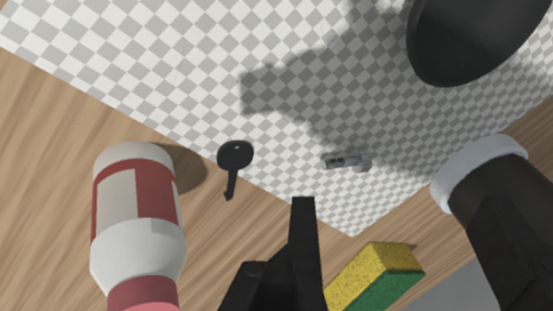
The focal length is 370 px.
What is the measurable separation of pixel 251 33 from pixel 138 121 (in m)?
0.078

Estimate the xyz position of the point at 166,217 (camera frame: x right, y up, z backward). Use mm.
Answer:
(-54, -31, -185)

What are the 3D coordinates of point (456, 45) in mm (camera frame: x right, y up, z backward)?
(114, 69, -234)

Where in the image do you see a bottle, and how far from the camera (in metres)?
[137, 233], 0.171 metres

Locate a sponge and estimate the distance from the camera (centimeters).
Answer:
(372, 281), 38.0 centimeters

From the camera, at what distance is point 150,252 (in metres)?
0.169

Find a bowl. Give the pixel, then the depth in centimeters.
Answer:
(470, 31), 23.1 centimeters

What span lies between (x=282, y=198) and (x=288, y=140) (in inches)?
2.41

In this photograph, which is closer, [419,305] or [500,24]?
[500,24]

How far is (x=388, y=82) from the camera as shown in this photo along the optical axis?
0.245m

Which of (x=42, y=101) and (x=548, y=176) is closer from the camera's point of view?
(x=42, y=101)

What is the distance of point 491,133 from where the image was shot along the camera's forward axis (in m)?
0.324

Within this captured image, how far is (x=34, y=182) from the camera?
8.44 inches

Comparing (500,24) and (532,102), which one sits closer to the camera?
(500,24)

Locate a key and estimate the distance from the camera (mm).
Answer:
[234, 161], 247 mm

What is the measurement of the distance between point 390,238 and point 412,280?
0.156 ft

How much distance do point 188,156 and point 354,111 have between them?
0.115 metres

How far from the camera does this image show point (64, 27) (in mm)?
164

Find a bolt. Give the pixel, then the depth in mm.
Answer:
(354, 161), 271 mm

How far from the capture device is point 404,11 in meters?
0.212

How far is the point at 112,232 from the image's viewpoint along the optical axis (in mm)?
172

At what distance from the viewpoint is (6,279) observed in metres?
0.261
